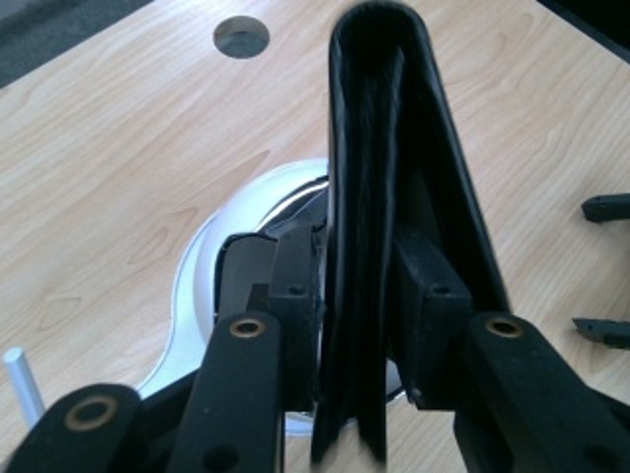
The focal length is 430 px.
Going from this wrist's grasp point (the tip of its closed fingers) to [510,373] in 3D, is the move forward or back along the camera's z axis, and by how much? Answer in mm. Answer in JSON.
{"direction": "back", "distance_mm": 52}

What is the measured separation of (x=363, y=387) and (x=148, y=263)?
24.3cm

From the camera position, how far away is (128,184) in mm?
315

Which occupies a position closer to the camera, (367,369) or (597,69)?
(367,369)

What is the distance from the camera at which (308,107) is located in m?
0.353

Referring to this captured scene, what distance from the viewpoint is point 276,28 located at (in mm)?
381

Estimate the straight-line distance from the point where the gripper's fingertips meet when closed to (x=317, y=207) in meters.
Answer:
0.076

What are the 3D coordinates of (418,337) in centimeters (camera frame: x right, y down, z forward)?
(1.9, 1.8, 7.8)

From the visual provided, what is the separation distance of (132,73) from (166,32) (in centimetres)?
5.2

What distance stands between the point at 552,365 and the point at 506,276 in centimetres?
27.1

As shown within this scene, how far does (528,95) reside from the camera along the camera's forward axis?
375mm

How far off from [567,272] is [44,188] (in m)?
0.391

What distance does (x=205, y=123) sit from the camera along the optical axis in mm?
340

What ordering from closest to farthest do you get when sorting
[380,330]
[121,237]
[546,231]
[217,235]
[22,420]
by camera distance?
1. [380,330]
2. [217,235]
3. [22,420]
4. [121,237]
5. [546,231]

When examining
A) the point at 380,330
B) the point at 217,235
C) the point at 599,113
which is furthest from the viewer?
the point at 599,113

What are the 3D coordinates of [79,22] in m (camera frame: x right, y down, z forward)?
(-0.633, -0.575, 1.129)

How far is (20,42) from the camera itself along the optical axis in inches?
42.83

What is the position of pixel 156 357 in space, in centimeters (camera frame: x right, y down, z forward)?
(-10.2, 7.8, 27.2)

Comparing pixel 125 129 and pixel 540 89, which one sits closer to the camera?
pixel 125 129

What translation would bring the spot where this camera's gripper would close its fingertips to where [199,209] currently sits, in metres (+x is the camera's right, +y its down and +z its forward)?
(-0.092, -0.027, 0.198)

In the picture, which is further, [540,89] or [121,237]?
[540,89]

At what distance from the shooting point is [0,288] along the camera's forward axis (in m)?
0.280

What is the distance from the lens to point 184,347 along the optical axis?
265 mm

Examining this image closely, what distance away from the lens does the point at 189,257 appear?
289 mm

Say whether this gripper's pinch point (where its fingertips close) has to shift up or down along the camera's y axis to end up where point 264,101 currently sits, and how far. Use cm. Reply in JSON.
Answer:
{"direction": "up", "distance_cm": 11.9}
